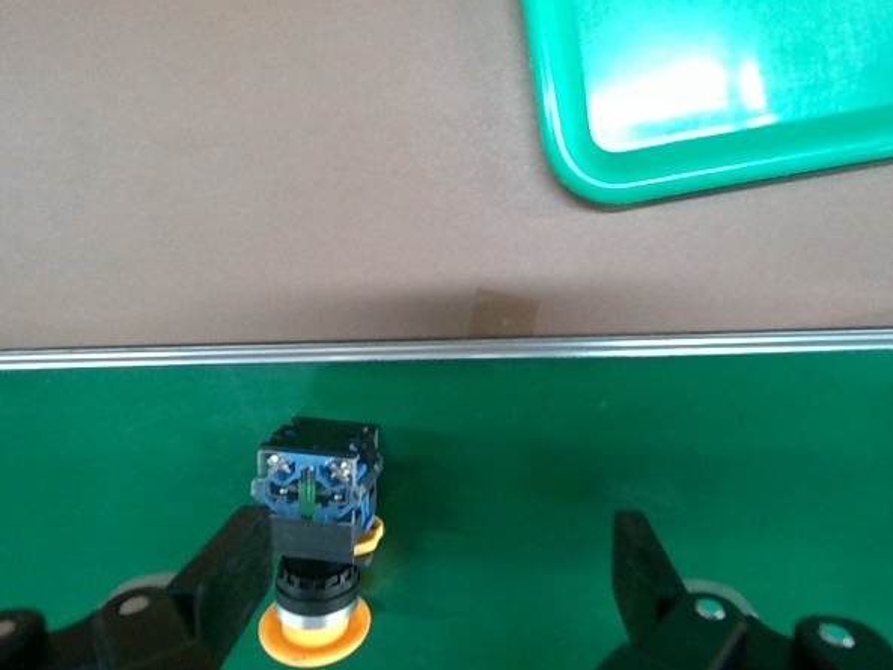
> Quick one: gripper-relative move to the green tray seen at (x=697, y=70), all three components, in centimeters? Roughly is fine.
Right: 10 cm, up: 15 cm, forward: 10 cm.
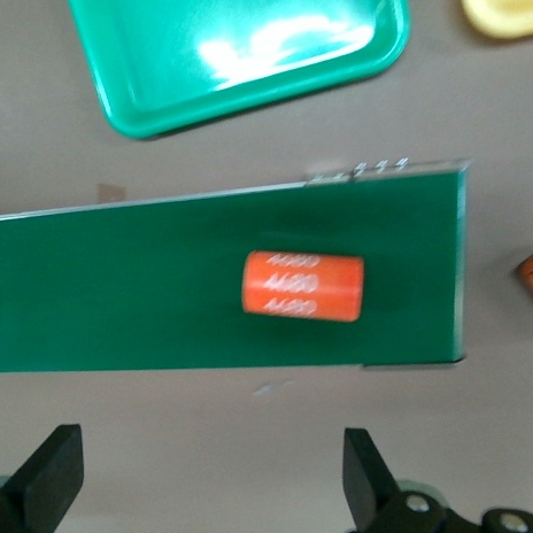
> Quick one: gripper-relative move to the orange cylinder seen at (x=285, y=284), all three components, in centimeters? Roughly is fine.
Right: 4 cm, up: 4 cm, forward: 16 cm.
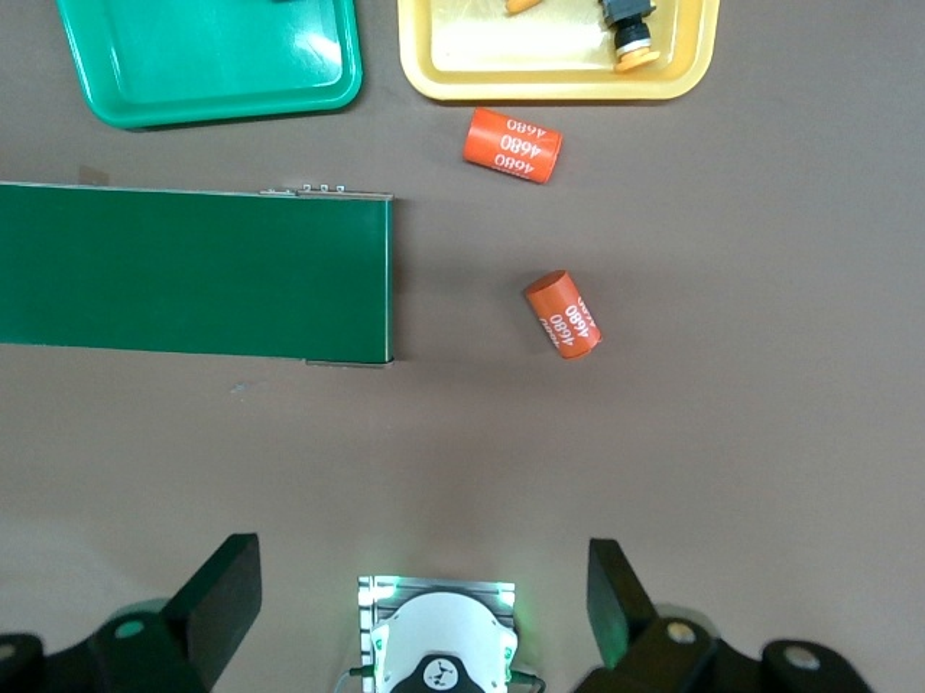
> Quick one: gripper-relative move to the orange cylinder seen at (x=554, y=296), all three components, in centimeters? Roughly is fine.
Right: 10 cm, up: 7 cm, forward: 38 cm.
